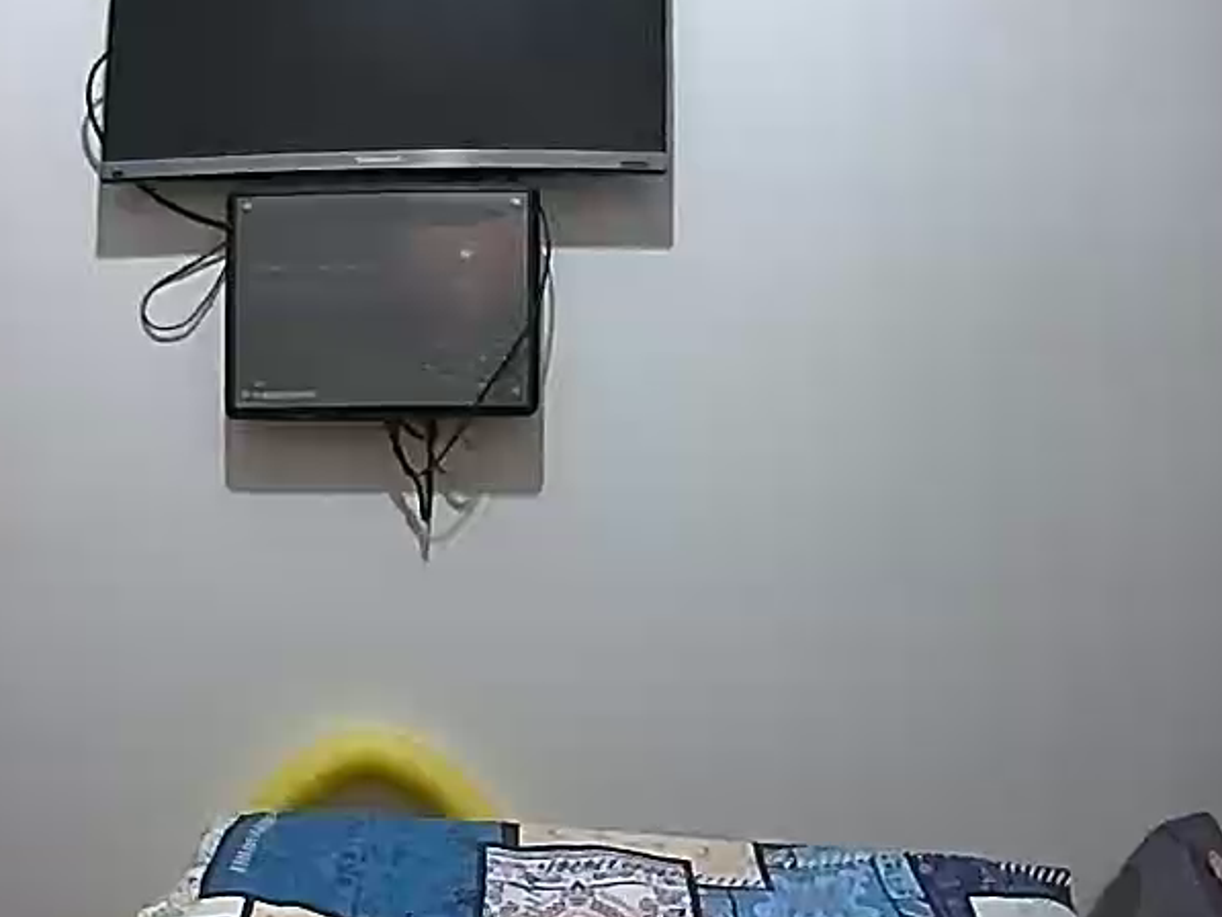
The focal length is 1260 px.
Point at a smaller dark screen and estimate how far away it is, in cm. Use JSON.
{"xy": [385, 303], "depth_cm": 151.8}
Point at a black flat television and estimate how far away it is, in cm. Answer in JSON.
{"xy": [385, 17], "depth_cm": 147.1}
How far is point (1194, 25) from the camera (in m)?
1.644
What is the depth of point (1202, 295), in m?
1.701
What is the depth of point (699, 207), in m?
1.614
